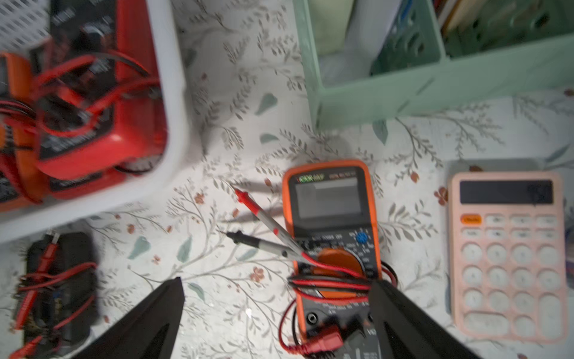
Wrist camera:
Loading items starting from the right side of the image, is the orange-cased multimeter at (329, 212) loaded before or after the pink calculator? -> after
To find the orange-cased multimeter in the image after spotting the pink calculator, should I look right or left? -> left
